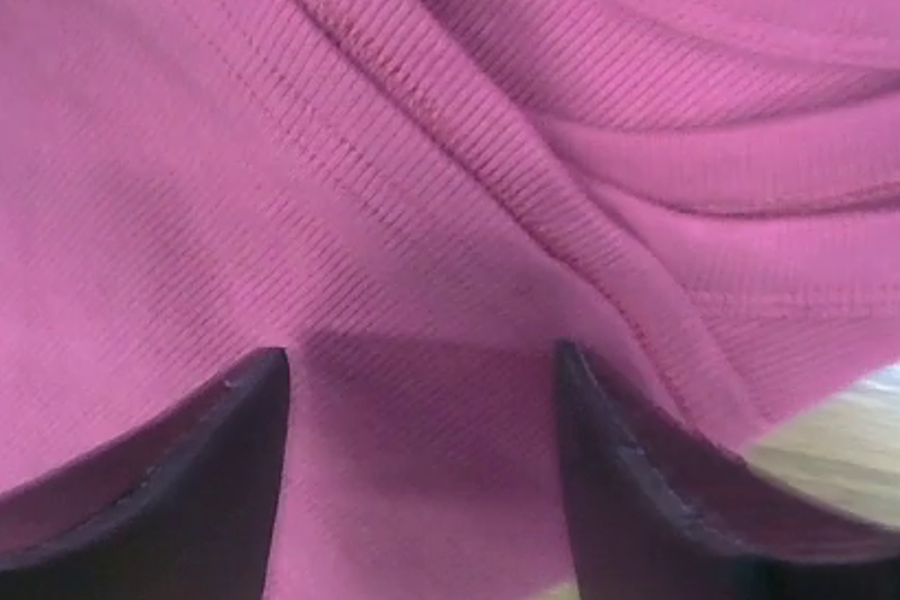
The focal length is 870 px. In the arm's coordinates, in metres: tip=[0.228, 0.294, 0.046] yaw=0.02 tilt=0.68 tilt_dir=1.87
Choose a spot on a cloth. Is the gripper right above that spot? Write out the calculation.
Cloth: at (468, 51)
Where the gripper would land: (431, 350)
Error right in the image ≈ 0.006 m
Error up in the image ≈ 0.053 m
Image right, in the arm's axes = (cos(yaw), sin(yaw)) = (cos(0.02), sin(0.02)) = (1.000, 0.020)
Image up, in the arm's axes = (-sin(yaw), cos(yaw)) = (-0.020, 1.000)
Move = error right × image right + error up × image up = 0.006 × (1.000, 0.020) + 0.053 × (-0.020, 1.000) = (0.005, 0.053) m
Goal = tip + move = (0.228, 0.294) + (0.005, 0.053) = (0.233, 0.347) m
Length of the move = √(0.005² + 0.053²) = 0.053 m
Lined up (within 0.02 m)? 0.053 ≥ 0.02, so no
